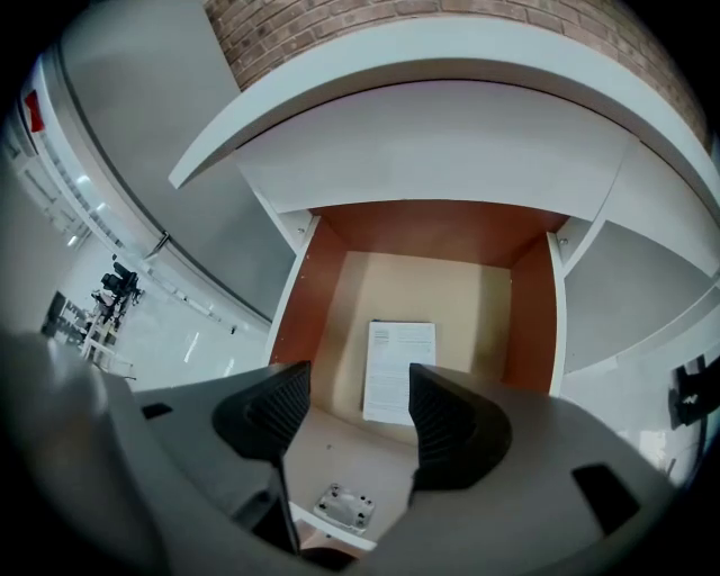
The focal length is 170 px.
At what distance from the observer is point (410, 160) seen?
0.314ft

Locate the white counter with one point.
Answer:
(450, 68)

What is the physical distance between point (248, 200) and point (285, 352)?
1.842 ft

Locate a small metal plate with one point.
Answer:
(347,507)

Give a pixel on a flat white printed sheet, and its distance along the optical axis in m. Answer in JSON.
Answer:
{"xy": [402, 368], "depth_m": 0.201}

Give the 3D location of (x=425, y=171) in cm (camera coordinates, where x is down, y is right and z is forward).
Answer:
(-7.5, 4.5, 9.8)

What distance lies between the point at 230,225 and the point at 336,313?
0.469m

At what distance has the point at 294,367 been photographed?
0.264ft

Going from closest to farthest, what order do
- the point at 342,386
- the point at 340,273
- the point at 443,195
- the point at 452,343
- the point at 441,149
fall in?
1. the point at 441,149
2. the point at 443,195
3. the point at 452,343
4. the point at 342,386
5. the point at 340,273

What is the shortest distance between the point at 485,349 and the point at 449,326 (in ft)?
0.192

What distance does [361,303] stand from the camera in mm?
272

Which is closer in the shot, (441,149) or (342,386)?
(441,149)

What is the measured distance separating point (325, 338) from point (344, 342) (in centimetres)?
3.5

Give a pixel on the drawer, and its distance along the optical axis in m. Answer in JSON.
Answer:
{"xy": [296, 311], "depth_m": 0.213}

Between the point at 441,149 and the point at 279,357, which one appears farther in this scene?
the point at 279,357

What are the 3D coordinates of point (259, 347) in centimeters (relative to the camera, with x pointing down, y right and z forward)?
(35.8, -55.6, 83.9)

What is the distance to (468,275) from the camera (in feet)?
0.749

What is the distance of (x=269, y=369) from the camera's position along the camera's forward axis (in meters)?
0.071

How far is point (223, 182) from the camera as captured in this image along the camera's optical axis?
15.63 inches

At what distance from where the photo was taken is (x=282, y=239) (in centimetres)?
68.4

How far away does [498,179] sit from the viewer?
81mm
